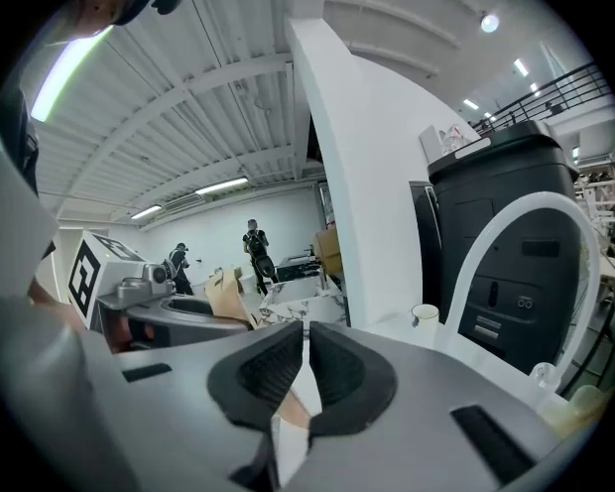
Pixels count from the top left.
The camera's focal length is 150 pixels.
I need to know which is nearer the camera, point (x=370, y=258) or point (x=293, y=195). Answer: point (x=370, y=258)
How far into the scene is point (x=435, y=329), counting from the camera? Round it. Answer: 31 cm
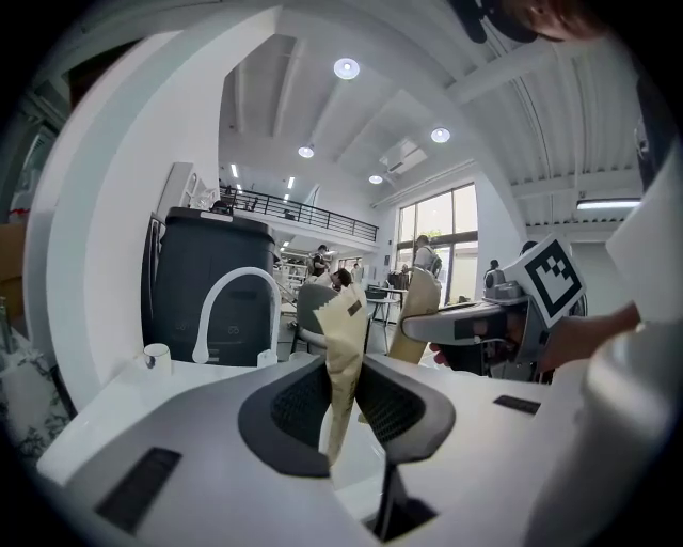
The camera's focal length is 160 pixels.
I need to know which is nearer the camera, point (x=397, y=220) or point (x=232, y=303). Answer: point (x=232, y=303)
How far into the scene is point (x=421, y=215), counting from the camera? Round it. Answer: 555 cm
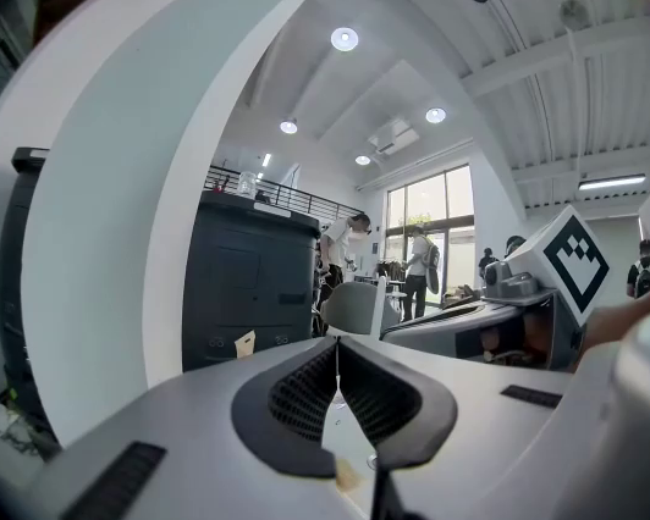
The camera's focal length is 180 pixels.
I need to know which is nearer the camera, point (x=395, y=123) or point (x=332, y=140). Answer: point (x=395, y=123)
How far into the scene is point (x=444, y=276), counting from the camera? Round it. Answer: 469 cm
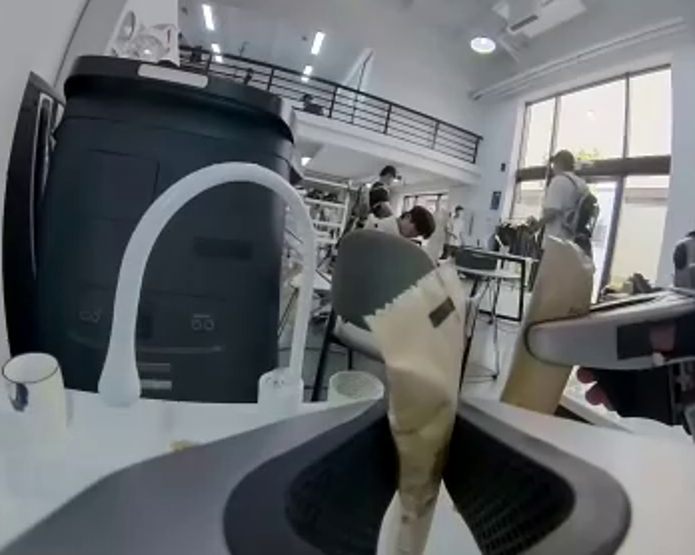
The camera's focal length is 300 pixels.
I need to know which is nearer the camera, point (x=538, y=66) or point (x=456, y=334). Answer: point (x=456, y=334)
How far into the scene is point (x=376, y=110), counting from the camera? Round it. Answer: 560 cm
